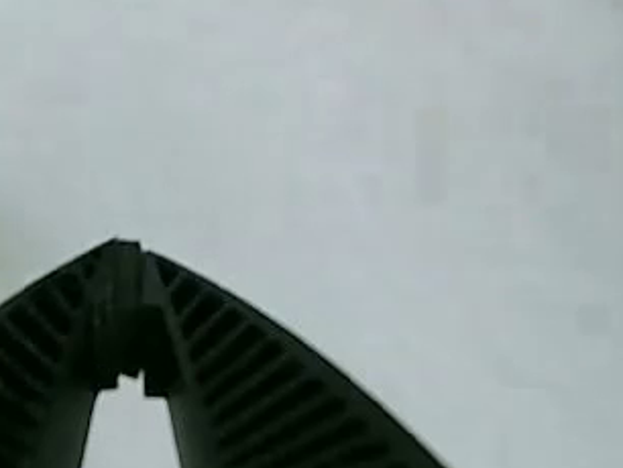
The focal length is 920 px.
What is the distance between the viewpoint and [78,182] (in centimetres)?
20.2

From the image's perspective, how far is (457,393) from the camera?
19.4 centimetres

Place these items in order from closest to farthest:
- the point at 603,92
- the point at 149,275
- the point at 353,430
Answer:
the point at 353,430 < the point at 149,275 < the point at 603,92

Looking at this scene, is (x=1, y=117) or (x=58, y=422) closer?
(x=58, y=422)

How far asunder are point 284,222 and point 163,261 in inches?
2.82

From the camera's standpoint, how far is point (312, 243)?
196 mm

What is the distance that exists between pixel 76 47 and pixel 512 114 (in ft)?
0.313

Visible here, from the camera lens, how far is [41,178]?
0.665ft

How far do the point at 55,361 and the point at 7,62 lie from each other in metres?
0.117

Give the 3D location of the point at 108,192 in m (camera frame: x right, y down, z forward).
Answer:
(-0.045, -0.009, 0.201)

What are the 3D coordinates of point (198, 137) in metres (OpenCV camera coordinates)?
(-0.024, -0.021, 0.198)

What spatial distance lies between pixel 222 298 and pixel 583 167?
0.321 ft

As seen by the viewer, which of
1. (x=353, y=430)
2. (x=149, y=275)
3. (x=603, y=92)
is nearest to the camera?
(x=353, y=430)

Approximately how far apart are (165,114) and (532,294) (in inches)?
3.31

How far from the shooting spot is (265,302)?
0.648 feet

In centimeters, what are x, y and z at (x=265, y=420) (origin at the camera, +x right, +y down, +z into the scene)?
(-0.5, 1.9, 9.9)

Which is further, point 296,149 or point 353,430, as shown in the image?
point 296,149

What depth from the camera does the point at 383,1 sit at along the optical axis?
0.193 metres

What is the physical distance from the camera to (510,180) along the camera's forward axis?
191 millimetres

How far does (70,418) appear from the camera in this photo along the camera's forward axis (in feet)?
0.352

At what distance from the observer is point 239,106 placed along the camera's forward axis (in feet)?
0.647

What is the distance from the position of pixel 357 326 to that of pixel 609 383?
0.159 ft

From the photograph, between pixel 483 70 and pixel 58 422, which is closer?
pixel 58 422
